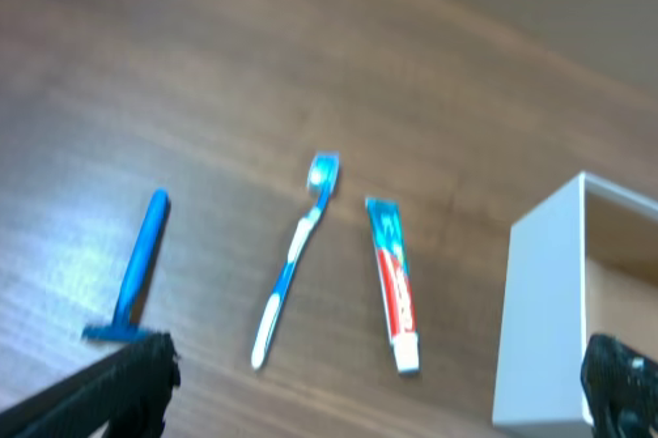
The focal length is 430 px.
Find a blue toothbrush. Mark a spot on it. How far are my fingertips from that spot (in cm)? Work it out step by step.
Where the fingertips would meet: at (376, 353), depth ≈ 9.5 cm
Blue toothbrush: at (323, 170), depth ≈ 37.4 cm
Forward = object depth - fingertip depth = 37.4 - 9.5 = 27.9 cm
Right of the fingertips ≈ -4.9 cm
Down from the fingertips ≈ -6.3 cm
Distance = √(forward² + right² + down²) = √(27.9² + (-4.9)² + (-6.3)²) = 29.0 cm
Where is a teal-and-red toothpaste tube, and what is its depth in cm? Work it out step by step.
Position in the image: (385, 217)
Opposite edges: (381, 201), (410, 373)
Size in pixels = √((410 - 381)² + (373 - 201)²) = 174 px
True size ≈ 14.4 cm
Depth = focal length · true size / size in pixels = 430 · 14.4 / 174 = 35.6 cm
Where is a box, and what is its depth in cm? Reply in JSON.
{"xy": [625, 272], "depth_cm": 43.2}
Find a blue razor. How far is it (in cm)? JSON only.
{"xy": [123, 332], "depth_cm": 27.3}
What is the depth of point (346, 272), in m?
0.349
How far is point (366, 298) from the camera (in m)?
0.344
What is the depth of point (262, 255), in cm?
33.5
